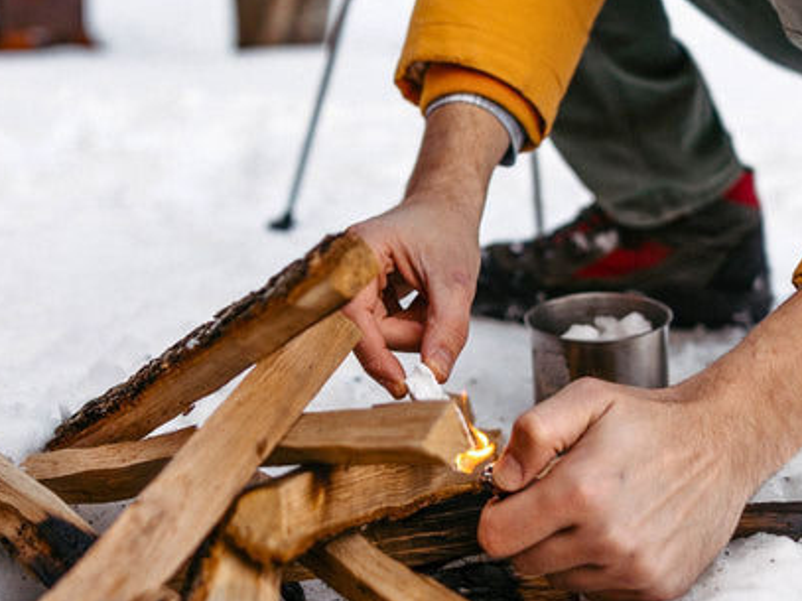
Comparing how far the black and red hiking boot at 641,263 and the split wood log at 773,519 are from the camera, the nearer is the split wood log.
